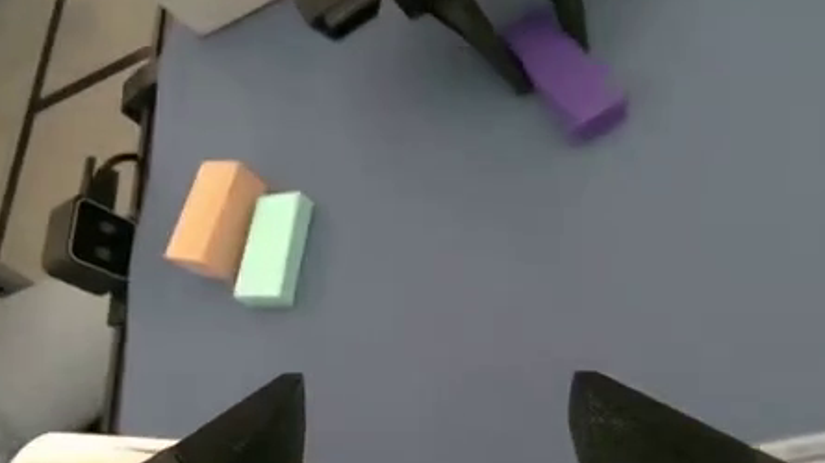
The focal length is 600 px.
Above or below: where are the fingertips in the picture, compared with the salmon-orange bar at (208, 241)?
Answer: below
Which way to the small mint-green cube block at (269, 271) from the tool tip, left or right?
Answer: left
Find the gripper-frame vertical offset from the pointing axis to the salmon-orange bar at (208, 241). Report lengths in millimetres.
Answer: down by 30 mm
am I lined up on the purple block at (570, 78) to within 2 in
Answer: nope
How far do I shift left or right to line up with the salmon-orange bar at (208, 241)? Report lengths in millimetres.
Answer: left by 101 mm
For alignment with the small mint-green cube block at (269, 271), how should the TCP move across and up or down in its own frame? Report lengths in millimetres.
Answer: left by 66 mm and down by 41 mm
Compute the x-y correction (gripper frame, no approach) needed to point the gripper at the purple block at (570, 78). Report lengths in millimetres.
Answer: right by 75 mm and up by 52 mm
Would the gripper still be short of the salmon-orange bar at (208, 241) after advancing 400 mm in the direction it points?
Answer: nope
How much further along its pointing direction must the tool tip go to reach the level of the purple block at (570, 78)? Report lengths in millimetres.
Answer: 188 mm
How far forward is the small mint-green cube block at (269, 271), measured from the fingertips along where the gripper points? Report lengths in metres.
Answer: 0.196 m
